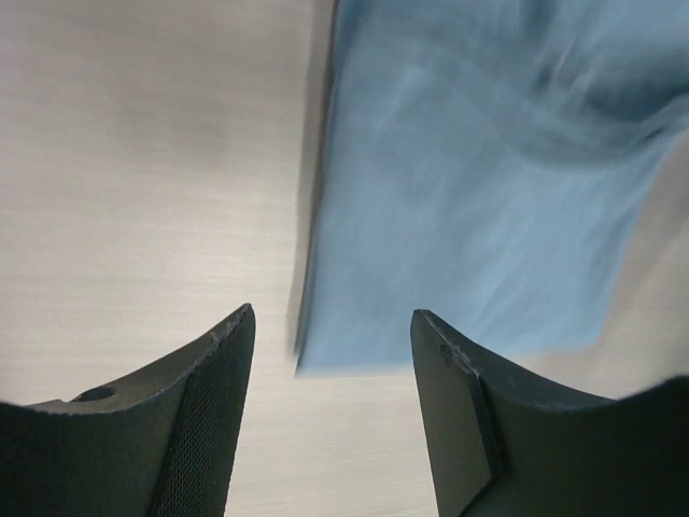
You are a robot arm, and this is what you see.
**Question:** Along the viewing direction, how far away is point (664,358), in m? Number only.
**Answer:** 0.427

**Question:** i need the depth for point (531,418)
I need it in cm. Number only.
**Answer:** 5.9

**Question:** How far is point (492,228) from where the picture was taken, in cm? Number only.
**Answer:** 27.2

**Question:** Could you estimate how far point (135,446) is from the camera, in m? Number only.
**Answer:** 0.060

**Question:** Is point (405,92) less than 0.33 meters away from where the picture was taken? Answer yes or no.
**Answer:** Yes.

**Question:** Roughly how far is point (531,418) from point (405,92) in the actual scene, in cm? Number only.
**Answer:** 18.6

